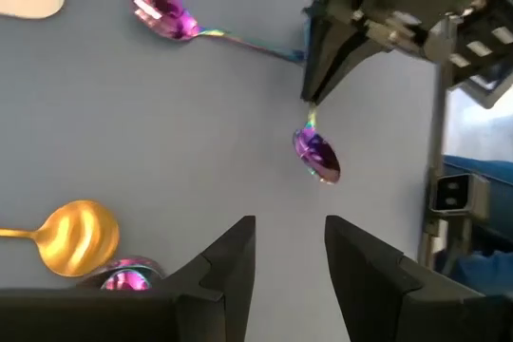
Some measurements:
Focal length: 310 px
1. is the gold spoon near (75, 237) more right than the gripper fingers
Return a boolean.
False
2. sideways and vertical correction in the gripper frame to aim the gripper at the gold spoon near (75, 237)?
13.0 cm left / 5.0 cm down.
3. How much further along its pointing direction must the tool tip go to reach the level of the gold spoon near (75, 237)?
7.5 cm.
